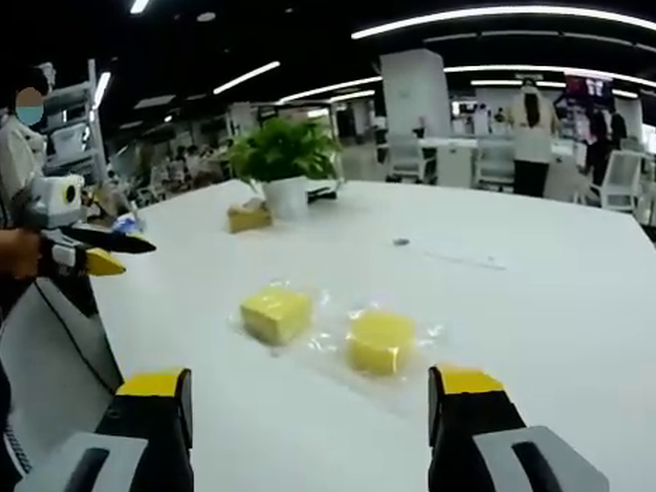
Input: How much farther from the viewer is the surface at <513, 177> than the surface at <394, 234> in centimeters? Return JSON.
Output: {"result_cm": 193.8}
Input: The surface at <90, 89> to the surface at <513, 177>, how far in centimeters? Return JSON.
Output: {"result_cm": 398.8}
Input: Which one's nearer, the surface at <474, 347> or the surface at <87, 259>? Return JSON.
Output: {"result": "surface at <87, 259>"}
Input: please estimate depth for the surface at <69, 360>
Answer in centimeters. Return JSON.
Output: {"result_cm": 27.1}
